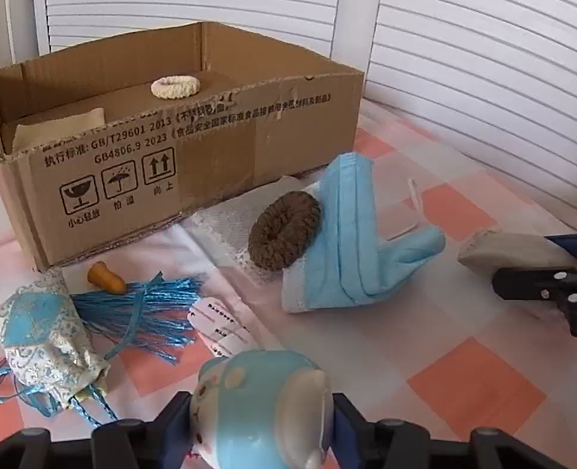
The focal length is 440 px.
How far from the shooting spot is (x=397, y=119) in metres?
0.451

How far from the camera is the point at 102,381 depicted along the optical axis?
0.170 metres

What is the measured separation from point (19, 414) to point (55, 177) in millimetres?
120

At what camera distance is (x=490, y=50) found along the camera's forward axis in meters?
0.429

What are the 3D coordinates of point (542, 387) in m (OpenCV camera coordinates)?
(0.141, 0.078, 0.201)

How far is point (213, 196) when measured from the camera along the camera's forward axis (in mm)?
286

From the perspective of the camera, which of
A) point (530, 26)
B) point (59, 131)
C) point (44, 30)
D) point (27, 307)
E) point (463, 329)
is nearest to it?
point (27, 307)

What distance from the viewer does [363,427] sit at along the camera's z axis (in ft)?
0.334

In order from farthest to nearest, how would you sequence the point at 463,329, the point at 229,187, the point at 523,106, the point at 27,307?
1. the point at 523,106
2. the point at 229,187
3. the point at 463,329
4. the point at 27,307

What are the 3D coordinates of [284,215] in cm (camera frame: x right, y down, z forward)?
(-0.2, -1.1, 24.2)

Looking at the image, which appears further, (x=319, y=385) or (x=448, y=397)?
(x=448, y=397)

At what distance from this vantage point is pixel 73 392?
0.155m

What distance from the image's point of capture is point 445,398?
193 mm

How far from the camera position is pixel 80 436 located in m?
0.159

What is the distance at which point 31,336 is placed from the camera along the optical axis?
17.2 centimetres

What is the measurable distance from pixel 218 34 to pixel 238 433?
0.444m

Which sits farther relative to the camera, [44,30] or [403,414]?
[44,30]

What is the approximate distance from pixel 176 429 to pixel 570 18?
50.6 centimetres

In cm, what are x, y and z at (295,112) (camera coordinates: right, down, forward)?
(0.5, -8.2, 28.9)

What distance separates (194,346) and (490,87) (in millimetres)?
434

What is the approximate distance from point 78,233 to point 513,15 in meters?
0.466

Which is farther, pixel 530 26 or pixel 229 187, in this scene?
pixel 530 26

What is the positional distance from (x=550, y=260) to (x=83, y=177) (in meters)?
0.266
